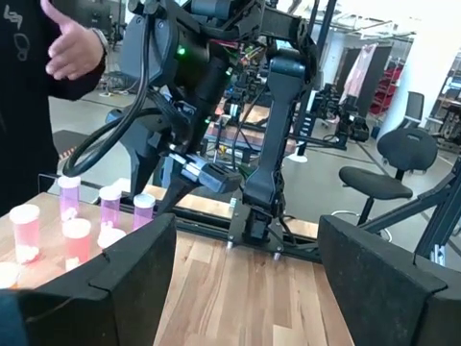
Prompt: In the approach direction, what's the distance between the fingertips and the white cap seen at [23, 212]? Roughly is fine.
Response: Approx. 8 inches.

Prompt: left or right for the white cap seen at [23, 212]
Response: Left.

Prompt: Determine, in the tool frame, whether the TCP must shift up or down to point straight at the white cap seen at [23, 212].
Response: Down.

